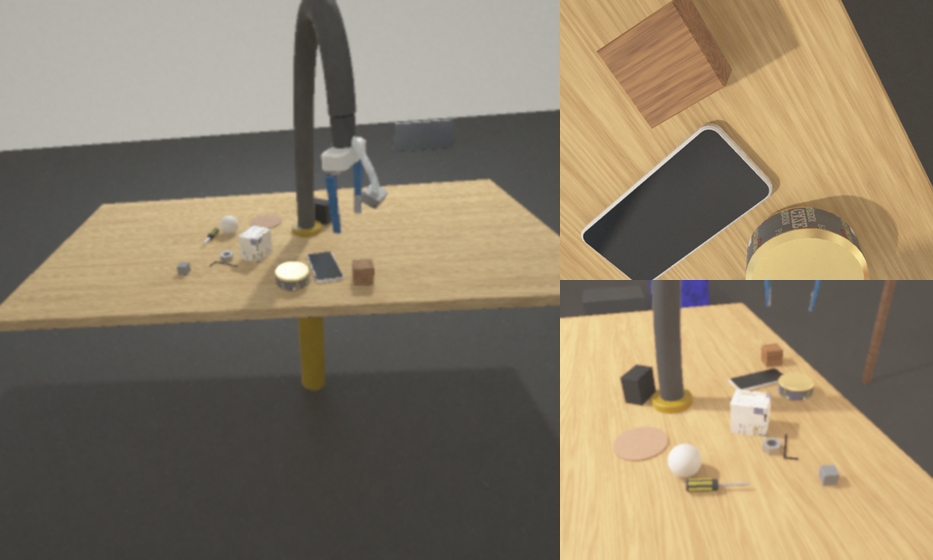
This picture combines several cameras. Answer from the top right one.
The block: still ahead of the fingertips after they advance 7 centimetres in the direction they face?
yes

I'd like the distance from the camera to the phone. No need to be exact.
roughly 26 centimetres

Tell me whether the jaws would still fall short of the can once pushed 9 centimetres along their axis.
yes

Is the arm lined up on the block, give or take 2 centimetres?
no

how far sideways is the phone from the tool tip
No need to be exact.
left: 4 centimetres

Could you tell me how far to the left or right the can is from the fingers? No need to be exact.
right: 5 centimetres

